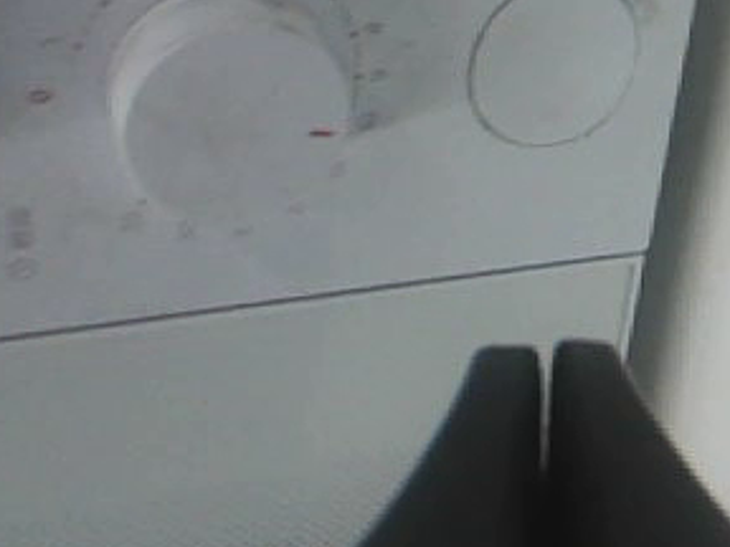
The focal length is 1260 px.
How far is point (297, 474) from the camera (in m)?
0.263
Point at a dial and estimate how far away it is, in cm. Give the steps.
Pixel: (231, 92)
Opposite edges: (114, 131), (346, 73)
Size in pixels = sqrt((346 - 114)^2 + (131 - 73)^2) = 239 px
Physical size ≈ 3.7 cm
Depth = focal length * physical size / size in pixels = 1260 * 3.7 / 239 = 19.5 cm
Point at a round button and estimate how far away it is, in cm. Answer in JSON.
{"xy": [558, 49], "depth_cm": 24.1}
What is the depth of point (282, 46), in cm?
20.1
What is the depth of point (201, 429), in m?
0.249
